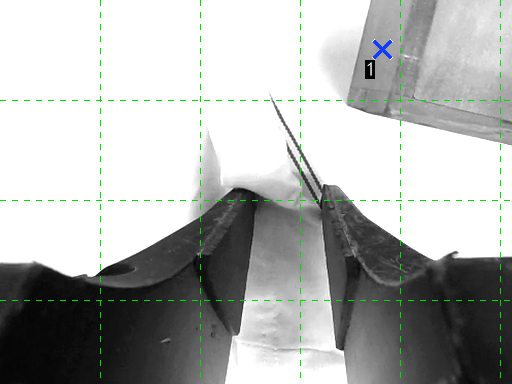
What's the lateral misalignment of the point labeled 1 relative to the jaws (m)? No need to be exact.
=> 0.03 m to the right
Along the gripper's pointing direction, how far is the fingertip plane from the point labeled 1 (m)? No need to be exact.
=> 0.02 m
